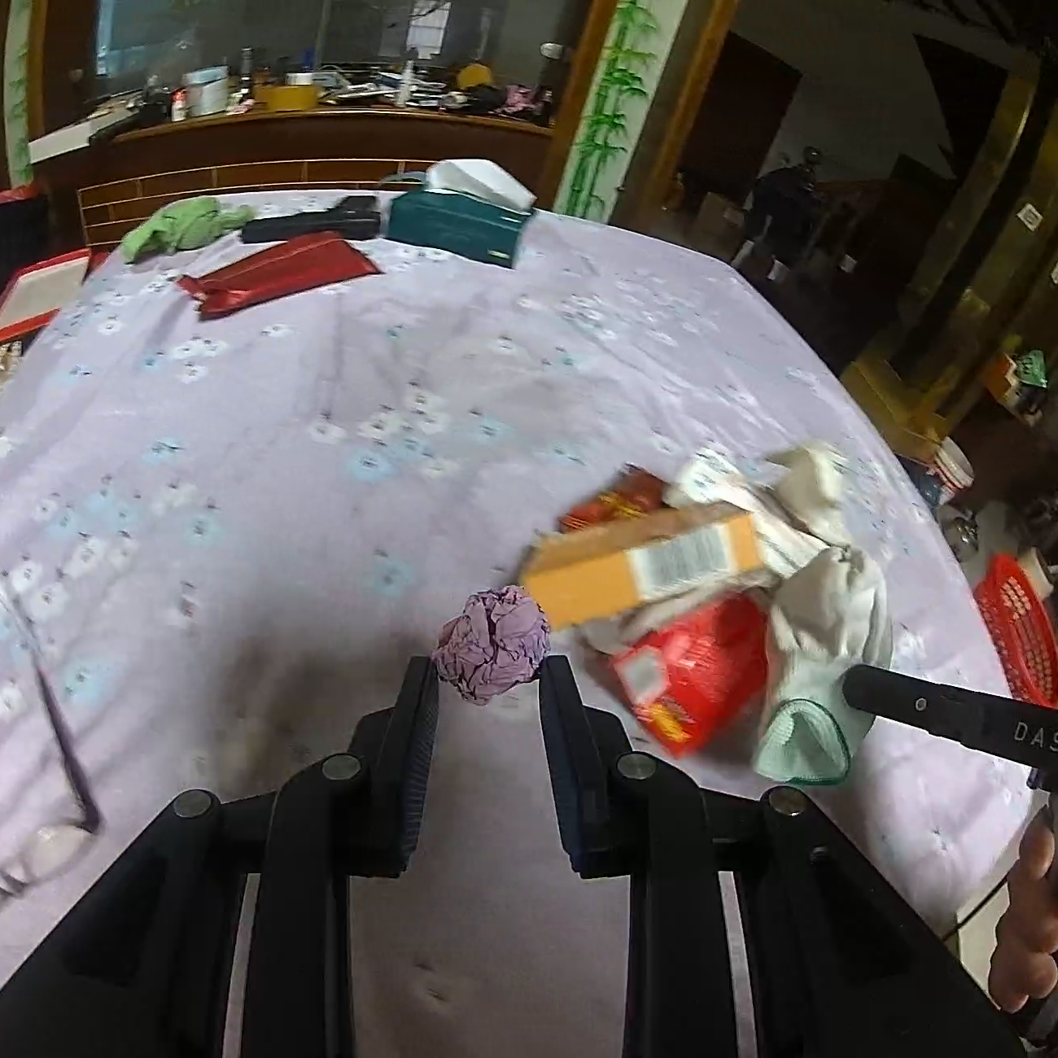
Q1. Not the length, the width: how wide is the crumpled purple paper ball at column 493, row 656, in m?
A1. approximately 0.030 m

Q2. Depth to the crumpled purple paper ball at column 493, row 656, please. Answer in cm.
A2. approximately 11.6 cm

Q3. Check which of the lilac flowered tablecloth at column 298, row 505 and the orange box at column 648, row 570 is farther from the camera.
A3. the lilac flowered tablecloth

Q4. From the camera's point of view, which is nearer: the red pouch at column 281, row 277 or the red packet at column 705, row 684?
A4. the red packet

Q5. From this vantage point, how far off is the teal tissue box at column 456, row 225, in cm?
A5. approximately 43.2 cm

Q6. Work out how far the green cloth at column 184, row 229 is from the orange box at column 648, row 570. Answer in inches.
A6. approximately 21.0 in

